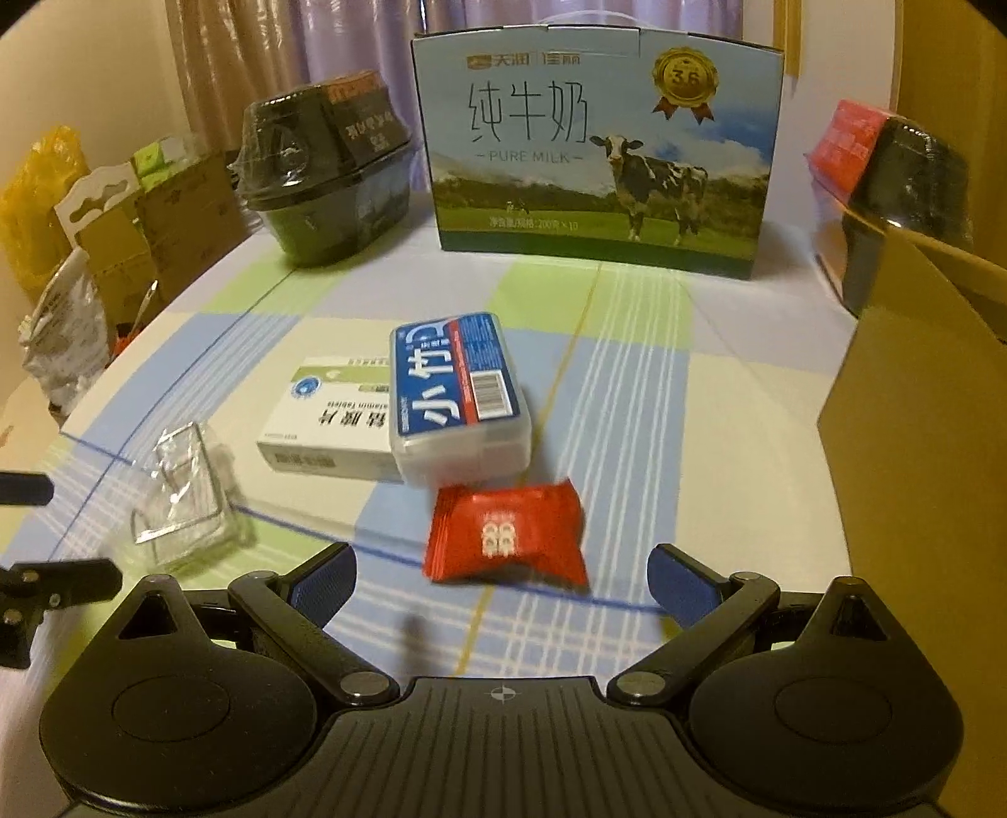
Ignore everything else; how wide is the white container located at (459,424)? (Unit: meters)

About 0.052 m.

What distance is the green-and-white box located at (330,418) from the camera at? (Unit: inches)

About 9.1 in from the camera.

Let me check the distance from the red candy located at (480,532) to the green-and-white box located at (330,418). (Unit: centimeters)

Approximately 10.3 cm.

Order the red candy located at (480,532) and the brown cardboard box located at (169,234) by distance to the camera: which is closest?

The red candy, it seems.

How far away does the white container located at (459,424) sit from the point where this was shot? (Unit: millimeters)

I'd estimate 179 mm.

